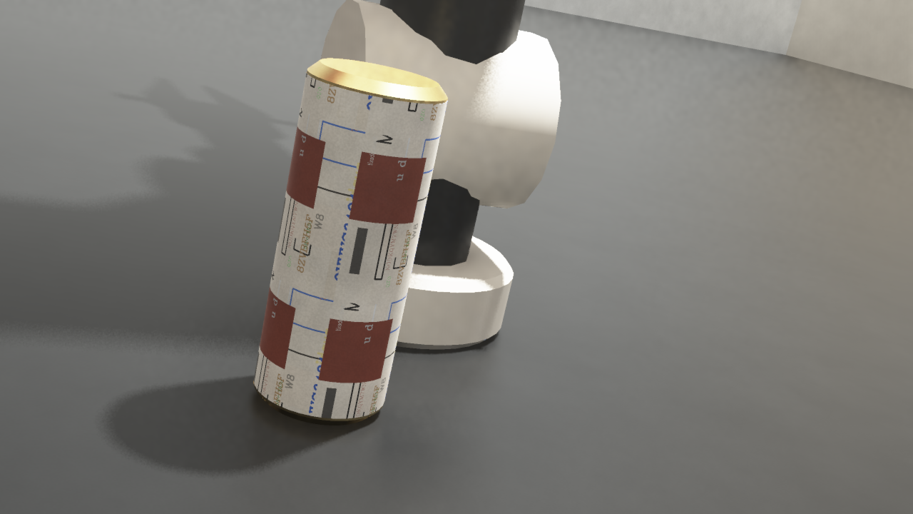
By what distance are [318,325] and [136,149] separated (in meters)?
0.414

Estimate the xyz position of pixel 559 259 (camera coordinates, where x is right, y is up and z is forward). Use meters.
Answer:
(0.069, -0.002, 0.721)

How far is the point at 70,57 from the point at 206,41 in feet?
1.066

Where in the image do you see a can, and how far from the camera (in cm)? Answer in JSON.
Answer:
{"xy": [347, 239], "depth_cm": 39.1}

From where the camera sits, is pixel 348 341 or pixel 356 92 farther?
pixel 348 341

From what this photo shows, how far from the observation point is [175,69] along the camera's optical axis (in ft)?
3.643

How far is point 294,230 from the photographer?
1.307 ft

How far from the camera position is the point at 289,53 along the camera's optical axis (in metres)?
1.409

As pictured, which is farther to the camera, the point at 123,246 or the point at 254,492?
the point at 123,246

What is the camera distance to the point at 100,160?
28.09 inches

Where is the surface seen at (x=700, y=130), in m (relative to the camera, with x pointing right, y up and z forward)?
(0.351, 0.183, 1.558)

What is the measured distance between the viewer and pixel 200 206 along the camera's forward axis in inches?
26.05

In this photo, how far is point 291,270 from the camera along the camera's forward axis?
15.80 inches

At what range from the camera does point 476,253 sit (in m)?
0.563

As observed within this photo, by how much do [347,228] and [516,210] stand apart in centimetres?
45.1

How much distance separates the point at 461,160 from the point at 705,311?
245 millimetres

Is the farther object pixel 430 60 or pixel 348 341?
pixel 430 60

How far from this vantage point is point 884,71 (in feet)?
14.718
